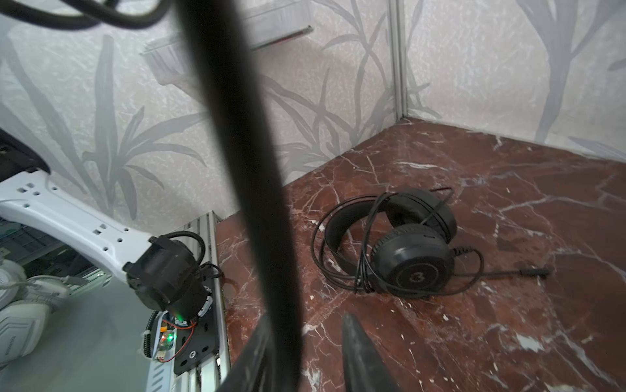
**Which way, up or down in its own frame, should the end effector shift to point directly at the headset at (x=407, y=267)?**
Down

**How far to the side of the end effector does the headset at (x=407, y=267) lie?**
Right: 13.1cm

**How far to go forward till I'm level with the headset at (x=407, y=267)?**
Roughly 14.5cm

